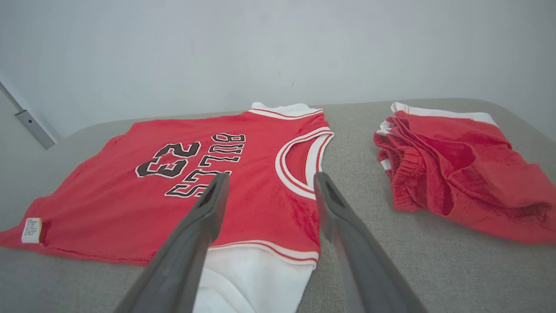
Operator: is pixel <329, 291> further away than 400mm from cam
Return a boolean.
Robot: False
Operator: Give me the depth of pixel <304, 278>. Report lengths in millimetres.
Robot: Approx. 174mm
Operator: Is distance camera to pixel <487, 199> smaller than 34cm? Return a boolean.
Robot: True
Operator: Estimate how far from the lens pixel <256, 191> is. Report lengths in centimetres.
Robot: Approx. 25.7cm
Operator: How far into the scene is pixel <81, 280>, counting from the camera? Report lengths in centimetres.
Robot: Approx. 21.8cm
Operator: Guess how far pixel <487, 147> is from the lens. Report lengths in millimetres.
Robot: Approx. 233mm
